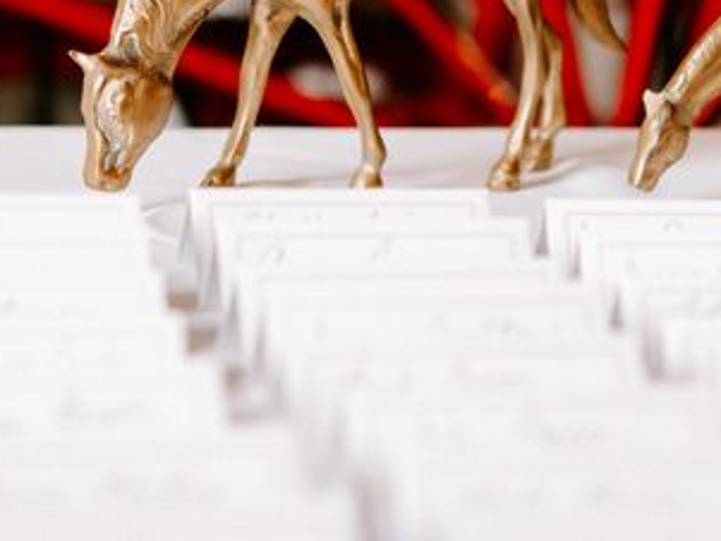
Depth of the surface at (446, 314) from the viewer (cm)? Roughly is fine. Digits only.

85

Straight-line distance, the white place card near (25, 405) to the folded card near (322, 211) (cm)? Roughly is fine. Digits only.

17

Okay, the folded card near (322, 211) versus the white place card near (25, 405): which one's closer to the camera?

white place card

